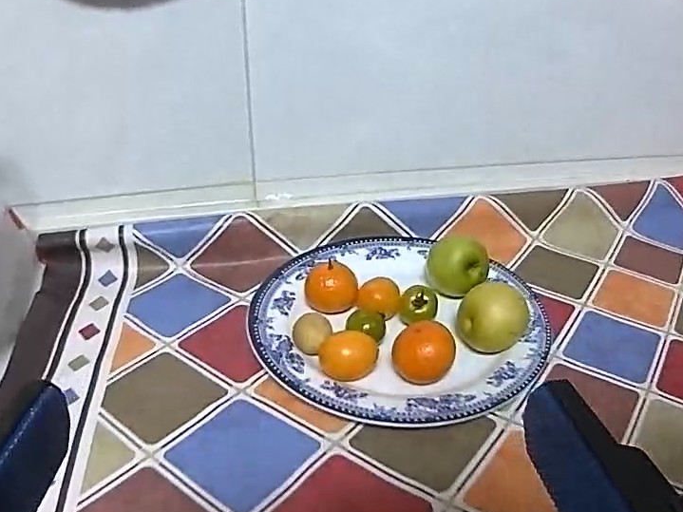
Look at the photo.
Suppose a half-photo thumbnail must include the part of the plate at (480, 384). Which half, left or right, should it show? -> Right
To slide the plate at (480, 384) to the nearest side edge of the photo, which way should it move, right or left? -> Right
